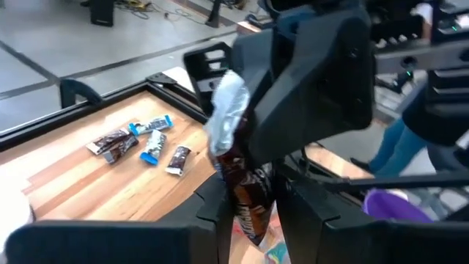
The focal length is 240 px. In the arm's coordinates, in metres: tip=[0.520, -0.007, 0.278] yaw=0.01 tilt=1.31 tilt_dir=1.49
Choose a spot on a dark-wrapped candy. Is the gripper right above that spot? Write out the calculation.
Dark-wrapped candy: at (245, 186)
Going straight down, the gripper lands at: (258, 175)
Error right in the image: about -0.011 m
Error up in the image: about -0.019 m
Image right, in the arm's axes = (cos(yaw), sin(yaw)) = (cos(0.01), sin(0.01)) = (1.000, 0.010)
Image up, in the arm's axes = (-sin(yaw), cos(yaw)) = (-0.010, 1.000)
Move = error right * image right + error up * image up = -0.011 * (1.000, 0.010) + (-0.019) * (-0.010, 1.000) = (-0.011, -0.019) m
Target = tip + move = (0.520, -0.007) + (-0.011, -0.019) = (0.509, -0.026) m
Length of the move = sqrt((-0.011)^2 + (-0.019)^2) = 0.022 m
Lined up (within 0.02 m)? 0.022 >= 0.02, so no
